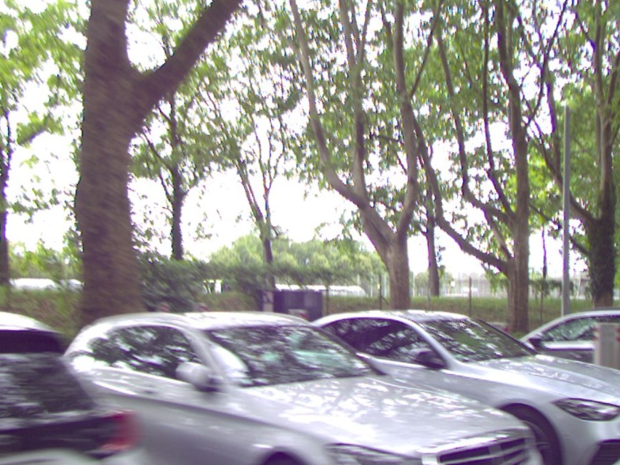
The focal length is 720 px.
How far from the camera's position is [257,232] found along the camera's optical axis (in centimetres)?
3969

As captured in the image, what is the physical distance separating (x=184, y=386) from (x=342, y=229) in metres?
43.2

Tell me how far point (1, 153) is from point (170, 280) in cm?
1223

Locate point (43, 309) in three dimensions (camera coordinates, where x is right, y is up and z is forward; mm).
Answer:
(-1329, -371, 3501)

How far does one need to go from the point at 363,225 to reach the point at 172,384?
753 inches

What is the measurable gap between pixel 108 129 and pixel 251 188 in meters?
27.2

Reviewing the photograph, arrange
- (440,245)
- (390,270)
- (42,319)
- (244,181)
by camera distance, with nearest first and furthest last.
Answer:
1. (42,319)
2. (390,270)
3. (244,181)
4. (440,245)

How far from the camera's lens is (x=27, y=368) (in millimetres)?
3233

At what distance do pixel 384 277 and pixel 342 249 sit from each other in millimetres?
21528

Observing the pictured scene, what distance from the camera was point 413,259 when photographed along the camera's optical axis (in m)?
22.6

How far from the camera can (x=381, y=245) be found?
2339 centimetres

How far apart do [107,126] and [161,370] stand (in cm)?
369

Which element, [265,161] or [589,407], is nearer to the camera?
[589,407]

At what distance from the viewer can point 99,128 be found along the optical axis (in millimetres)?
8007

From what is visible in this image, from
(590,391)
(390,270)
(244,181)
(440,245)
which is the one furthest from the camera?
(440,245)

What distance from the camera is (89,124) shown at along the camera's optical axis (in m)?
8.03

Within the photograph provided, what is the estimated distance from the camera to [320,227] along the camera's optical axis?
4774 centimetres

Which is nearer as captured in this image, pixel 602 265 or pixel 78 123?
pixel 78 123

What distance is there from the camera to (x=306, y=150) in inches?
1227

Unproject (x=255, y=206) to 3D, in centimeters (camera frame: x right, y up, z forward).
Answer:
(-268, 118, 3495)

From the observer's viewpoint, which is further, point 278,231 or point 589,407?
point 278,231

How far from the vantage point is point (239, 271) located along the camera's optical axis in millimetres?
19691

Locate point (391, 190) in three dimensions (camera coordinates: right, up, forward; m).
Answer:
(5.31, 2.60, 48.80)
